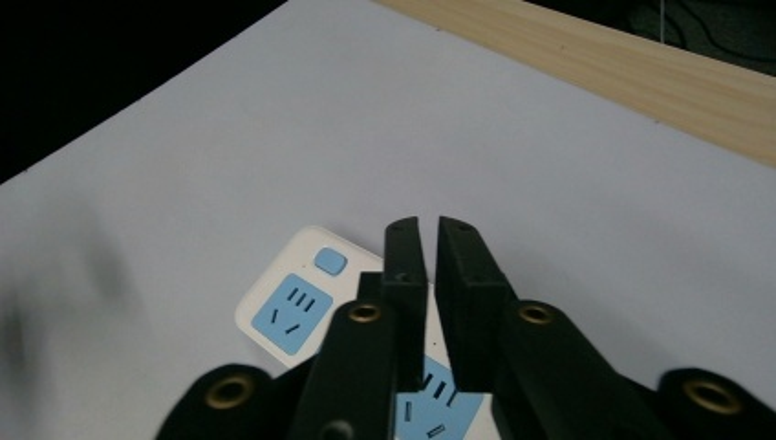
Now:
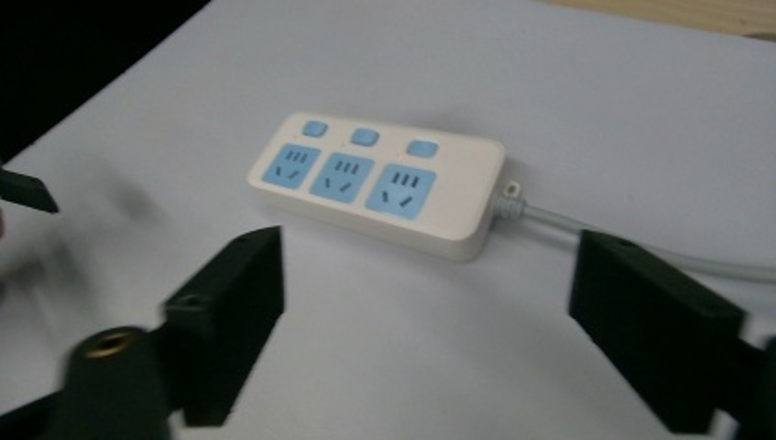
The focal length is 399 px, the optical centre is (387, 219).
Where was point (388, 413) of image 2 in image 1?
out of view
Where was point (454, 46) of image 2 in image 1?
[526, 161]
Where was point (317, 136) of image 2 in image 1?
[332, 274]
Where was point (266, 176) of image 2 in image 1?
[258, 320]
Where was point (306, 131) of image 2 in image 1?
[320, 261]
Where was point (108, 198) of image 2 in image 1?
[83, 263]
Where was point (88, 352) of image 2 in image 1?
on the gripper
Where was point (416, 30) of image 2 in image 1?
[480, 123]
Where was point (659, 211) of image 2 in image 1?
out of view
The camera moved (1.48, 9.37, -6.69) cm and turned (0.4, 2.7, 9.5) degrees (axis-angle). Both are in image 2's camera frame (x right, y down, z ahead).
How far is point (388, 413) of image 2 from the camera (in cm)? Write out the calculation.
Same point in image 1: out of view, so can't triangulate
Depth ≈ 20.0 cm
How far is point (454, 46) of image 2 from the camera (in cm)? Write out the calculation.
Same point in image 1: (526, 161)
Lens distortion: small
Corrected for the turn = (526, 161) rotated by (-0.4, -2.7, -9.5) degrees = (494, 144)
Shift in y = 144 - 46 = 98 px
Pixels from centre = 144 - 219 = -75 px
Depth = (focal length · move down - pixels from centre · move ahead) / shift = (399 · 9.37 - (-75) · (-6.69)) / 98 = (3738.63 - 501.75) / 98 = 3236.88 / 98 = 33.0 cm
